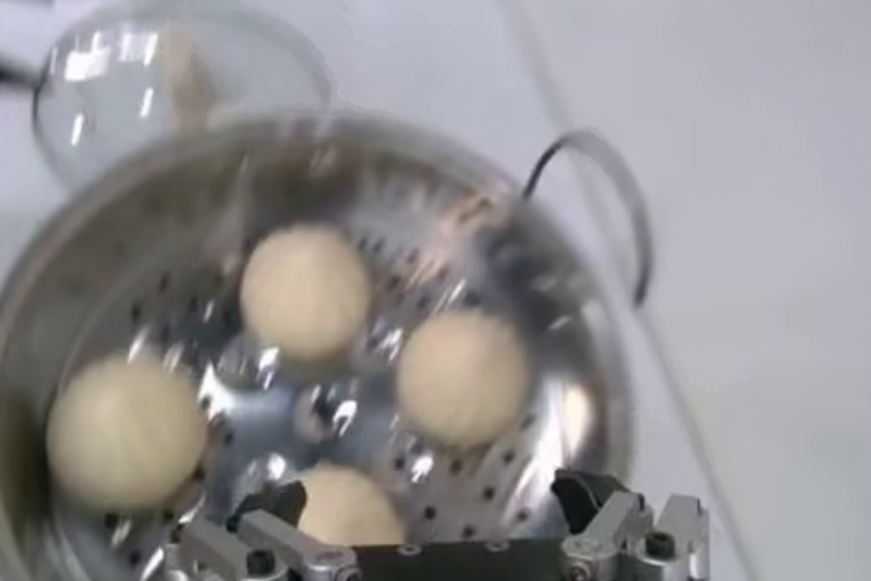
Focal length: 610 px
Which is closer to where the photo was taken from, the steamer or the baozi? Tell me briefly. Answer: Comparing the steamer with the baozi, the nearer to the camera is the steamer.
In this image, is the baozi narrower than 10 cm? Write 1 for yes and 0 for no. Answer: 1
